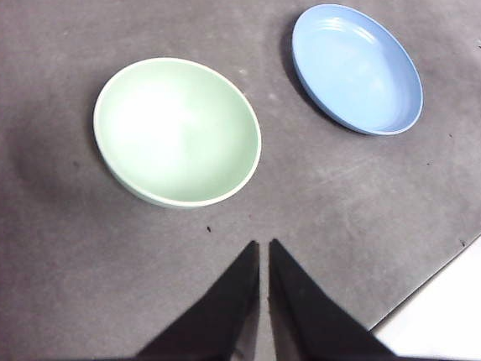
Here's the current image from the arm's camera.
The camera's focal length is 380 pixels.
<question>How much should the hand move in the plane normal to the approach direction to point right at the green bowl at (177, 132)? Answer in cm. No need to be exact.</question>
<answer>8 centimetres left, 3 centimetres down.</answer>
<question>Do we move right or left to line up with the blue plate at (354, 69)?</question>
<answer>Right.</answer>
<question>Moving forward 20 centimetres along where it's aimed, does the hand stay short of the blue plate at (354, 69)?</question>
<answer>Yes.</answer>
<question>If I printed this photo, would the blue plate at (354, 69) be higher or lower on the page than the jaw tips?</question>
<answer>Higher.</answer>
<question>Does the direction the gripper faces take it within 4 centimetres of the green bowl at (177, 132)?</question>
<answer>No.</answer>
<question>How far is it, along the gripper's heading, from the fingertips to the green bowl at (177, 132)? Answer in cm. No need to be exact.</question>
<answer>25 centimetres.</answer>
